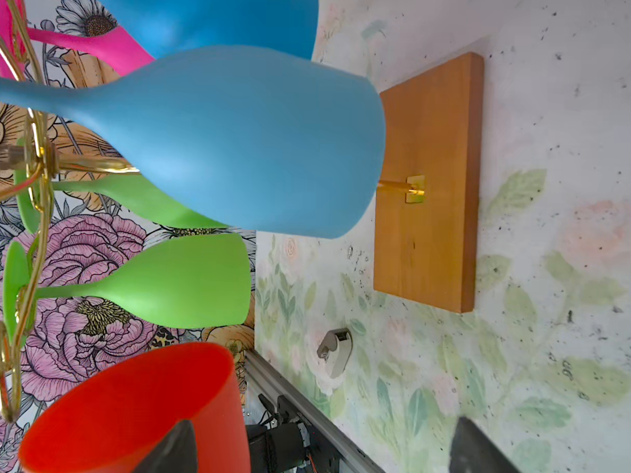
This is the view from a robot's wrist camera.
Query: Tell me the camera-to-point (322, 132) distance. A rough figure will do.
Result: Roughly 14 cm.
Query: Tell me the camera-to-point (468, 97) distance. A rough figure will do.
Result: Roughly 30 cm.
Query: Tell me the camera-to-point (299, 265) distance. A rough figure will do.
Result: Roughly 61 cm.
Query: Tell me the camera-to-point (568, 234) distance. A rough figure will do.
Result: Roughly 25 cm.
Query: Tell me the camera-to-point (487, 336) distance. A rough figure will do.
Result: Roughly 30 cm.
